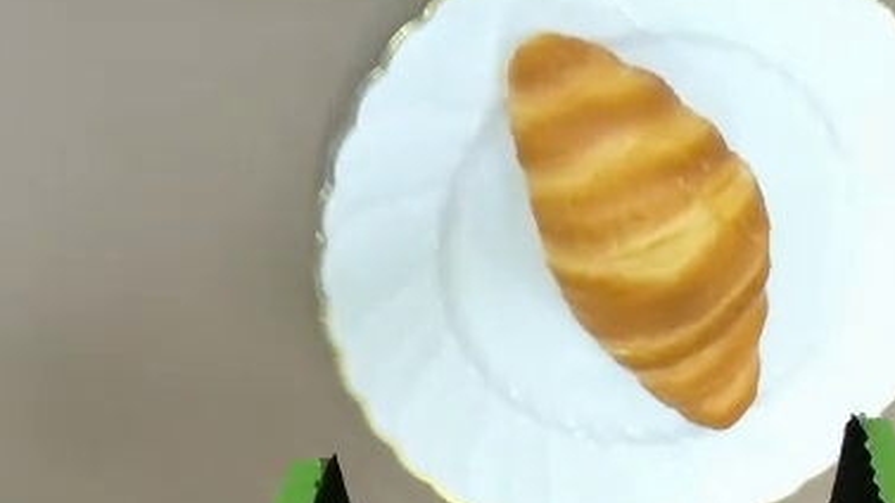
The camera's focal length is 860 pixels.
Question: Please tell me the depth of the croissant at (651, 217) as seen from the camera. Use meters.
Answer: 0.239 meters

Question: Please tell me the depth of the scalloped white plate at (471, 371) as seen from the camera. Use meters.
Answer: 0.287 meters

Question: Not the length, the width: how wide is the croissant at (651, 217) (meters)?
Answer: 0.067 meters

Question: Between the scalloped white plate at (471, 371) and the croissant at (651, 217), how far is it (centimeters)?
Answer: 8.8 centimeters

